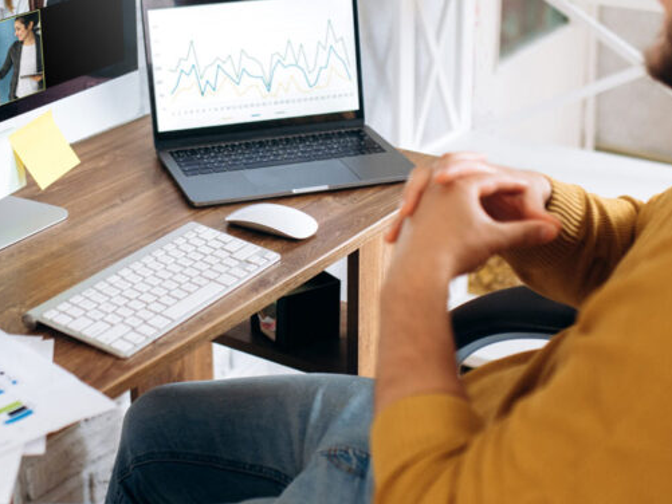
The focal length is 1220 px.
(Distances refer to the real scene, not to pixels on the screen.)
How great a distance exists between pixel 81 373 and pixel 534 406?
19.8 inches

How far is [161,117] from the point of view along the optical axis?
5.67 ft

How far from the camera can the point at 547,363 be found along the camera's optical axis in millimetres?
1095

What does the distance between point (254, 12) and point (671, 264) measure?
1026 millimetres

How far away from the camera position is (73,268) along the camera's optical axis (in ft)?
4.66

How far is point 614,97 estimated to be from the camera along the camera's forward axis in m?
4.05

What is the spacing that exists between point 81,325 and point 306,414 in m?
0.28

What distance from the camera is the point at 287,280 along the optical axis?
1388mm

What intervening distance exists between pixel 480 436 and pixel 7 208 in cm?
87

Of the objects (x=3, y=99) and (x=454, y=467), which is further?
(x=3, y=99)

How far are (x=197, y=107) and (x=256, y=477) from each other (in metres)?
0.58

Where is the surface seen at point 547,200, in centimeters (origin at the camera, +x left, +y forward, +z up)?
(-22, 128, 5)

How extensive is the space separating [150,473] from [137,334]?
270 millimetres

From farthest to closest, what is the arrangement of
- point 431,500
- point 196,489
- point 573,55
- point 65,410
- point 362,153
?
point 573,55, point 362,153, point 196,489, point 65,410, point 431,500

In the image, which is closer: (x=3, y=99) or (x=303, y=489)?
(x=303, y=489)

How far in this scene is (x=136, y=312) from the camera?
1.30m

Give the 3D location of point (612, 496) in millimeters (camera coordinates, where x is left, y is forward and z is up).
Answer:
(-189, 856, -168)

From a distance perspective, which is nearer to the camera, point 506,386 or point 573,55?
point 506,386

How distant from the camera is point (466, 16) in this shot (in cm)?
285

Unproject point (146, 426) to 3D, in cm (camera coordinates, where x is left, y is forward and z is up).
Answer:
(23, 147, -21)

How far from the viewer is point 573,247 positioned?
1297mm

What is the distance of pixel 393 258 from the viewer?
111cm

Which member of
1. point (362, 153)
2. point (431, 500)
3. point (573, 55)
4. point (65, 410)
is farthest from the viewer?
point (573, 55)
